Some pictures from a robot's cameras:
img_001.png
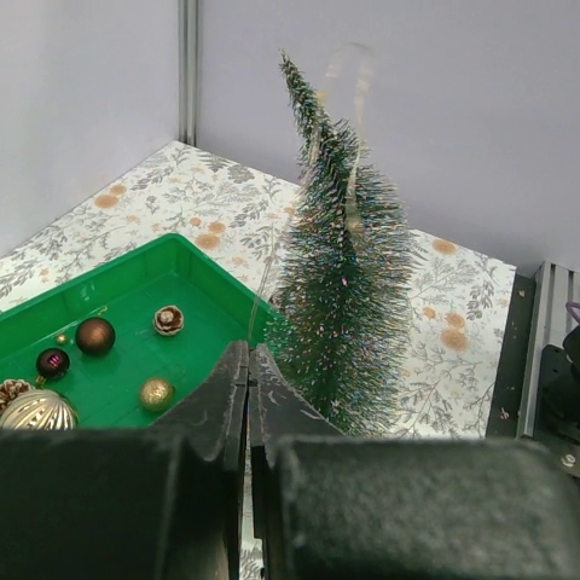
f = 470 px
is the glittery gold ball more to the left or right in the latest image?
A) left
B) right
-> A
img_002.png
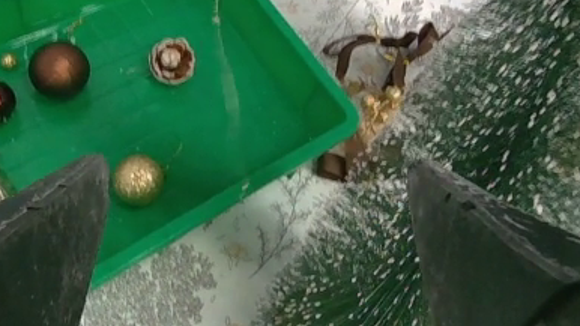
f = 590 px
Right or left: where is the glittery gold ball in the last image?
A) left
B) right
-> A
